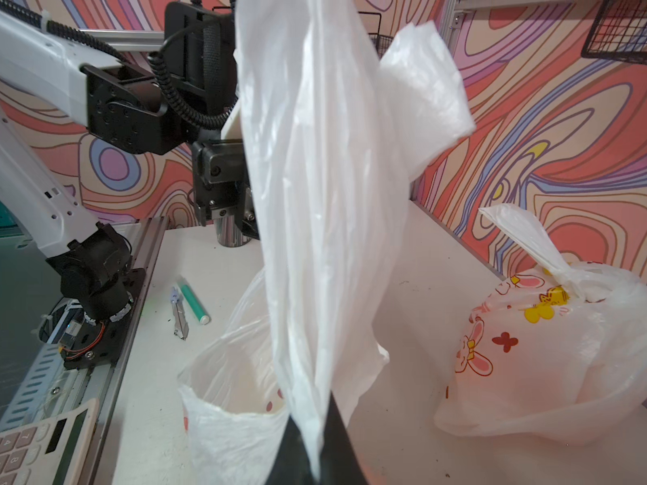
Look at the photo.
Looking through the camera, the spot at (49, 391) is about 355 millimeters away.
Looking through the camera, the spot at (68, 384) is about 364 millimeters away.
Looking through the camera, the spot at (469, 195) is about 706 millimeters away.
